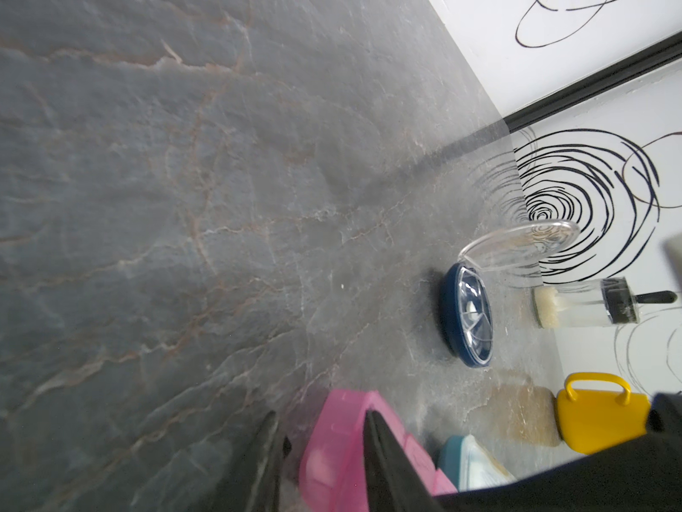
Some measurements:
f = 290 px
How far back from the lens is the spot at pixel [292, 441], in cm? 10.1 cm
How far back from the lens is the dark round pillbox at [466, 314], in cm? 21.4 cm
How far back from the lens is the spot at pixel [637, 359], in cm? 55.3 cm
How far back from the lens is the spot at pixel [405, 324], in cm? 17.5 cm
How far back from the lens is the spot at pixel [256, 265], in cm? 10.4 cm
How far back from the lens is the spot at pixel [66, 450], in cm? 5.8 cm
